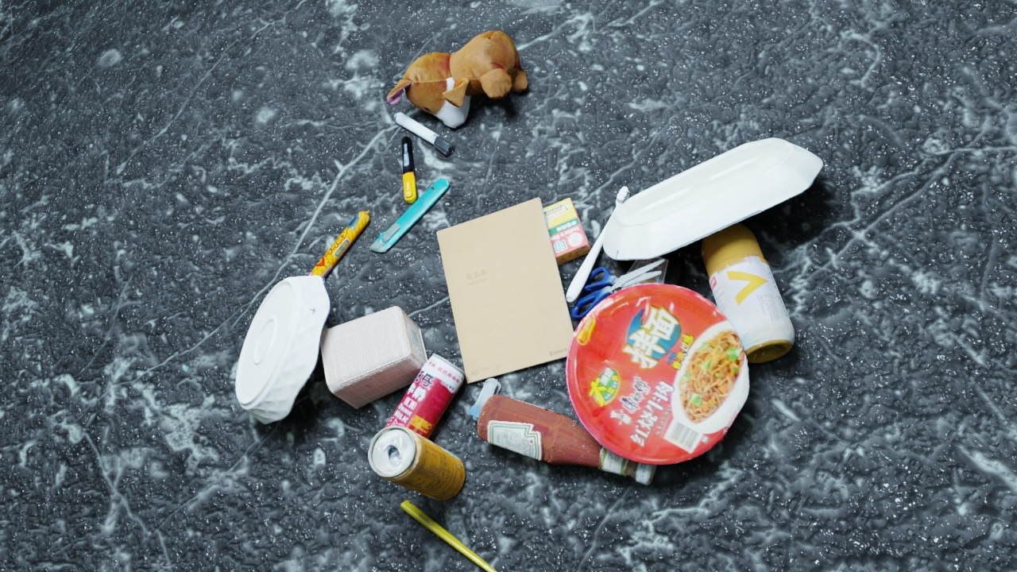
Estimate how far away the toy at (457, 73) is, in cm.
108.4
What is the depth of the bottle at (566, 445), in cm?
82.7
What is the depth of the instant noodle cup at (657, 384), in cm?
80.0
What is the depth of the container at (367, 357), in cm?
93.9
